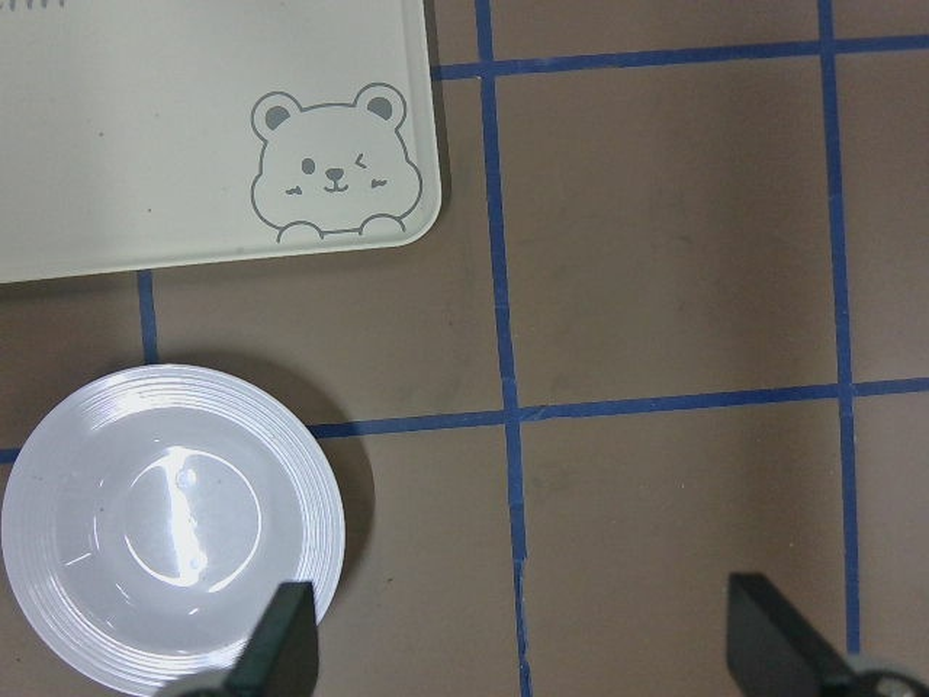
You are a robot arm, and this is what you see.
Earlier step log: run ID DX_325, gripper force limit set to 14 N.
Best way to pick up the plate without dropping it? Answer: Grip the rim, keep it level
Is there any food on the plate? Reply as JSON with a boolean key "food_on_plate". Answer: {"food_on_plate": false}
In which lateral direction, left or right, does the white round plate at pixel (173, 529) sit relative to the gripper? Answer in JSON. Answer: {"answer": "left"}
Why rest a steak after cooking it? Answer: Resting lets the juices redistribute so less runs out when you slice it.
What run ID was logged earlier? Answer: DX_325
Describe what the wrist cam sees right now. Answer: A shiny white plate with a ridged rim and part of a pale tray with a winking bear drawing sit on a brown surface marked with a blue grid. Two dark gripper fingers show at the bottom edge. Nothing is held between them.
